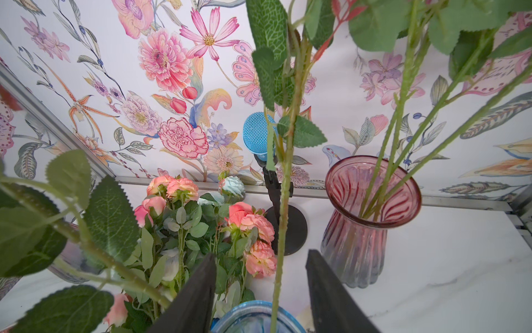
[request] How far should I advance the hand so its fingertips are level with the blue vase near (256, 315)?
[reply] 0.025 metres.
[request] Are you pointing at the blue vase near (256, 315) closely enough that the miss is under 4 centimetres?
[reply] Nope.
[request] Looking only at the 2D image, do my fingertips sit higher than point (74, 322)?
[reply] Yep.
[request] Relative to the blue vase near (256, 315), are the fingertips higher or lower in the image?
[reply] Higher.
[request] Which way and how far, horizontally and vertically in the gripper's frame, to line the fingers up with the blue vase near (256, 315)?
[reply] 0.003 metres to the left / 0.095 metres down.
